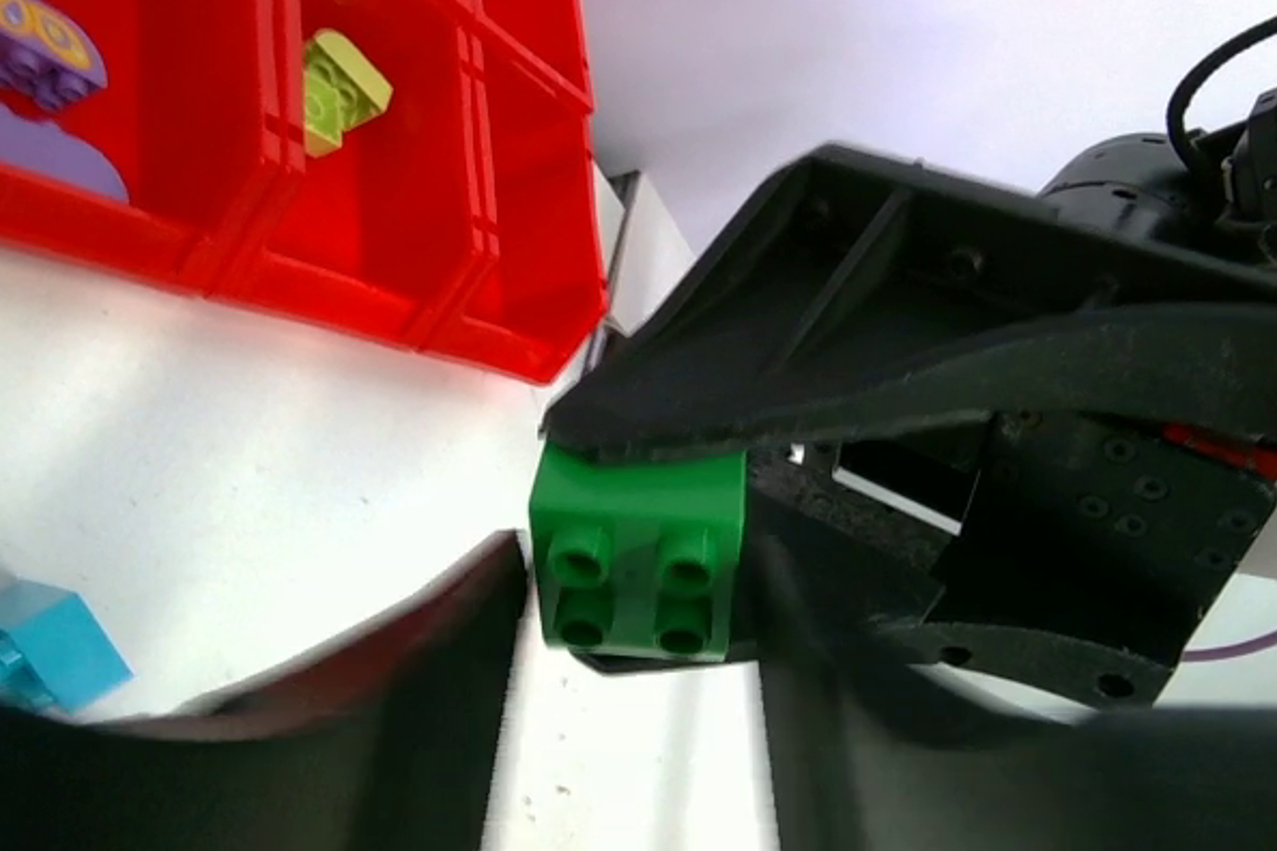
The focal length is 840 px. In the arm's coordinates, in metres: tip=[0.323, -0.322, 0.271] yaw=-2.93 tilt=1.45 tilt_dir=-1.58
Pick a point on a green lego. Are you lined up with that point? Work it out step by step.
Green lego: at (635, 542)
Spot straight below the gripper: (39, 646)
Gap right in the image ≈ -0.020 m (measured in the arm's xy plane; from this camera angle, the point appears right of the landing spot)
Gap up in the image ≈ -0.008 m (measured in the arm's xy plane; from this camera angle, the point appears above the landing spot)
Image right, in the arm's axes = (cos(yaw), sin(yaw)) = (cos(-2.93), sin(-2.93)) = (-0.978, -0.210)
Image up, in the arm's axes = (-sin(yaw), cos(yaw)) = (0.210, -0.978)
Move = gap right × image right + gap up × image up = -0.020 × (-0.978, -0.210) + (-0.008) × (0.210, -0.978) = (0.018, 0.012) m
Target = tip + move = (0.323, -0.322) + (0.018, 0.012) = (0.341, -0.310) m
Distance to move = √(0.018² + 0.012²) = 0.022 m
Lined up (within 0.02 m)? 0.022 ≥ 0.02, so no
